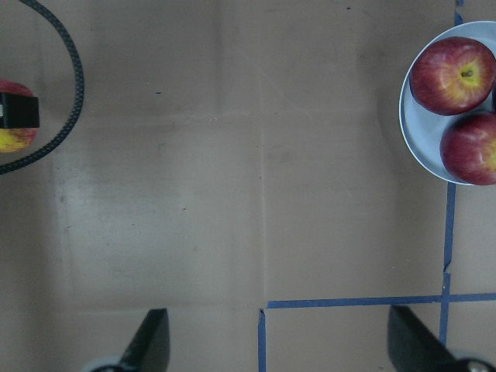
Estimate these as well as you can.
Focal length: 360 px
how far should the hand go to the side and up or down to be in front of the darker red apple at (453, 73)
Measure in centimetres.
Slide 18.5 centimetres to the right and 14.8 centimetres up.

how far should the hand go to the side and up or down to be in front of the plate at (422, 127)
Measure in centimetres.
Slide 18.7 centimetres to the right and 10.0 centimetres up.

How far must I push the gripper forward so the fingertips line up with the darker red apple at (453, 73)? Measure in centimetres.
Approximately 20.7 centimetres.

How far does the TCP still need to travel forward to reach the level of the plate? Measure in centimetres.
27.2 centimetres forward.

